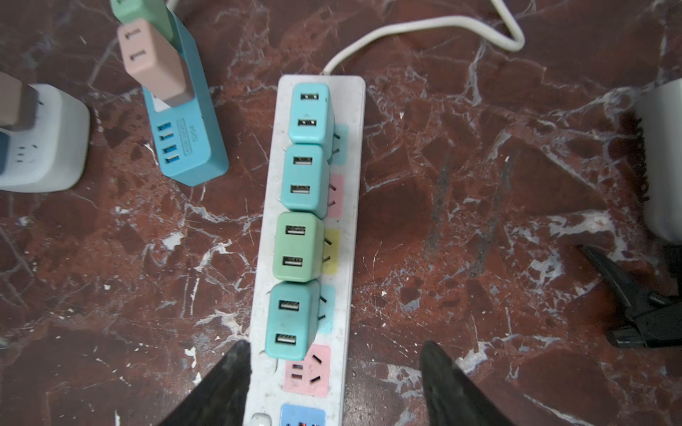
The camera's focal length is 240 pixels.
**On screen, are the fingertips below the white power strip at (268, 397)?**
no

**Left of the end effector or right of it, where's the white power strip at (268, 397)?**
left

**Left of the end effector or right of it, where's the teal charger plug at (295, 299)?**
left

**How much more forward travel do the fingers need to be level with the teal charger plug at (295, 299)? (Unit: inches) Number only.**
1.9

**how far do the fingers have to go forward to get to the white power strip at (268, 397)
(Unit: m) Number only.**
0.044

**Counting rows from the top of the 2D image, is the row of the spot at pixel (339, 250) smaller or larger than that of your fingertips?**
smaller

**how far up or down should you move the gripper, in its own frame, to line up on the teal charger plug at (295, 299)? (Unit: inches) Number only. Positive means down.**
0.8

